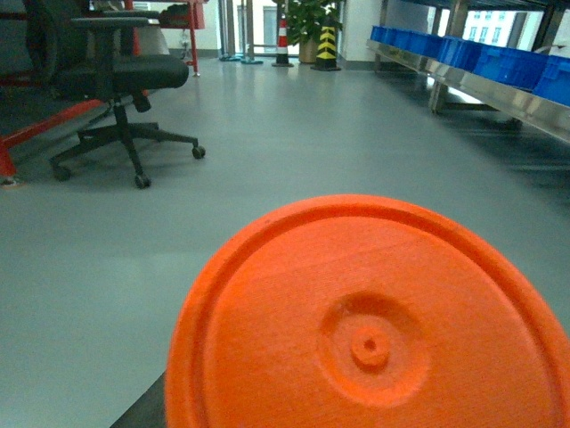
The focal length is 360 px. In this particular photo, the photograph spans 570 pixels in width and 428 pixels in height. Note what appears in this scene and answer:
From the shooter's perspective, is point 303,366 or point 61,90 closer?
point 303,366

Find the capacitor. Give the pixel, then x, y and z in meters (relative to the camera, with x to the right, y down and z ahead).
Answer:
(370, 322), at (0.019, 0.024, 0.087)

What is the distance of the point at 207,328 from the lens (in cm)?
8.7

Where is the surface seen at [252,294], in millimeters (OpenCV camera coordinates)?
(-10, 18, 90)

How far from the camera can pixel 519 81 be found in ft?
5.223

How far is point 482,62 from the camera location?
176.9 centimetres

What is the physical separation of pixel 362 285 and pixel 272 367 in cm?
2.9

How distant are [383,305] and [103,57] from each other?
4.806 ft

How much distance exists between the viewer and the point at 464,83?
1907 millimetres

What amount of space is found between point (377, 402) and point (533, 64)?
1.939 m

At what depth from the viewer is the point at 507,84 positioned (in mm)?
1605

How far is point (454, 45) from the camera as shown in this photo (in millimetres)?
2059

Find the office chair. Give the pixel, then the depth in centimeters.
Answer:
[117,80], 131.9 centimeters

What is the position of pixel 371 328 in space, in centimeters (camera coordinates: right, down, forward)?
(1.9, 2.5, 8.6)

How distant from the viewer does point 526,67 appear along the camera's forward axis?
156.0cm

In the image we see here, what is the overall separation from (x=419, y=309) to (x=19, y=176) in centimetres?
182.0

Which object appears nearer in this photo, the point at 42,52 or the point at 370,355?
the point at 370,355

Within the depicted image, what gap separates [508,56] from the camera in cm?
158.6
